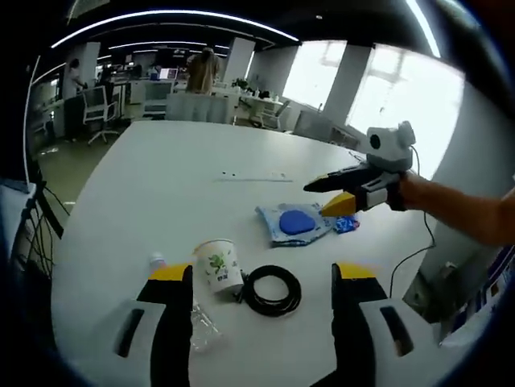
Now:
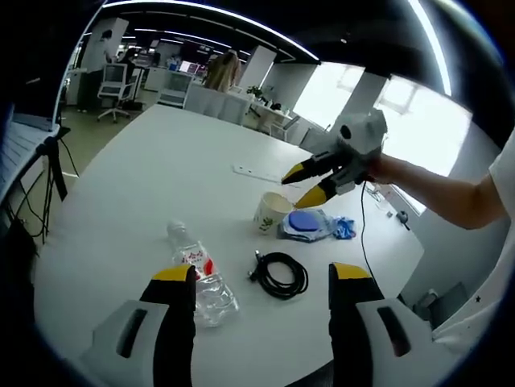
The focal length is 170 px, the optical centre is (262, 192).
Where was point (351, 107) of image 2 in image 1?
[340, 82]
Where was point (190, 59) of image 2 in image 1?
[168, 65]
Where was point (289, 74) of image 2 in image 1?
[272, 60]
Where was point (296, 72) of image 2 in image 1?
[279, 56]
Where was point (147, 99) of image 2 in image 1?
[134, 113]
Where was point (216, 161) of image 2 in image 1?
[196, 172]
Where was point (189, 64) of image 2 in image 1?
[168, 71]
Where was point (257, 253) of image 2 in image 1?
[241, 272]
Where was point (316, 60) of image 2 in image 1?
[296, 41]
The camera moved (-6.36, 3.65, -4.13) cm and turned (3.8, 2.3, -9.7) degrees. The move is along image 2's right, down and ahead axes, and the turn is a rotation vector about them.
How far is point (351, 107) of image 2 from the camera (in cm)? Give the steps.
In image 1: (340, 82)
Lens distortion: too large to triangulate
Depth ≈ 271.9 cm
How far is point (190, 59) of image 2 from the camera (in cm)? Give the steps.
In image 1: (168, 65)
Lens distortion: too large to triangulate
Depth ≈ 222.3 cm
